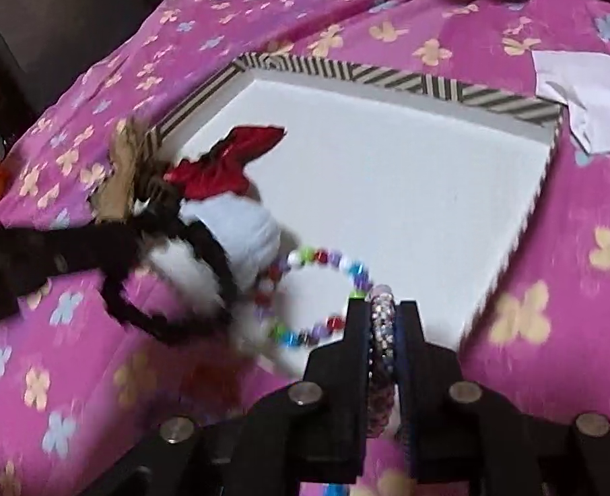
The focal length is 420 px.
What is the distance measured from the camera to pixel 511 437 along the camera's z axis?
6.2 centimetres

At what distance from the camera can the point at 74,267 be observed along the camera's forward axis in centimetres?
14.4

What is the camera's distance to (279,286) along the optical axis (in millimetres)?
258

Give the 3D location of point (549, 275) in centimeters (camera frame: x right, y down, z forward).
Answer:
(13.3, 1.8, 19.9)

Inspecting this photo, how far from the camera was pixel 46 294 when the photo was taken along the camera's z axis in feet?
1.133

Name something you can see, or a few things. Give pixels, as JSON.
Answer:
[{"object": "black beaded bracelet", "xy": [157, 323]}, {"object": "multicoloured bead bracelet", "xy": [318, 284]}]

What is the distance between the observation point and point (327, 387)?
85 millimetres

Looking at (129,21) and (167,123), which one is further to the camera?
(129,21)

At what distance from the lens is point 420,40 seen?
0.376 meters

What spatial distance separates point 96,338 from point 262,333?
0.151 metres

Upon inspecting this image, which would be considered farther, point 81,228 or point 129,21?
point 129,21

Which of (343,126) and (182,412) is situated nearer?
(182,412)

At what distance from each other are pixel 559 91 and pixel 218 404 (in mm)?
329

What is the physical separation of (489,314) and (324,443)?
158mm

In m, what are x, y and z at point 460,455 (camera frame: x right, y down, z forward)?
(0.027, 0.040, 0.066)

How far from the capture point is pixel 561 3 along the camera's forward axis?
1.059 ft

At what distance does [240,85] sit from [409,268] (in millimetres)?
295

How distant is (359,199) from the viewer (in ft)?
0.910
